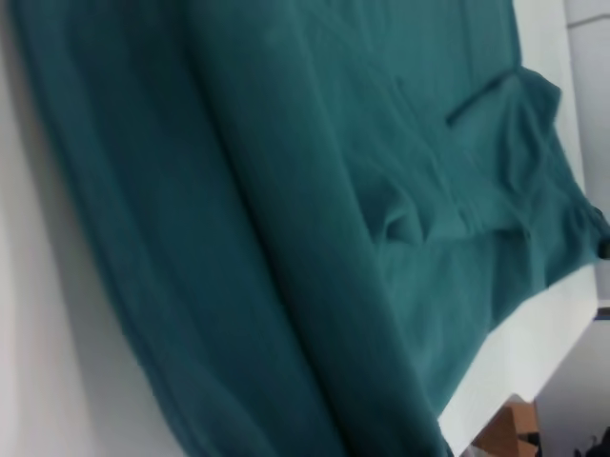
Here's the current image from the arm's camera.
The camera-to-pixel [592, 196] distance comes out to 32.6 inches.
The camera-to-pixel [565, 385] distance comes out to 98.9 inches.
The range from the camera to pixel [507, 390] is 17.6 inches.
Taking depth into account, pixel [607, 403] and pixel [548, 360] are 84.5 inches apart.
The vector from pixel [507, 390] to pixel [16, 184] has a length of 15.6 inches.
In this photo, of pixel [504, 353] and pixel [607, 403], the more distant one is pixel [607, 403].
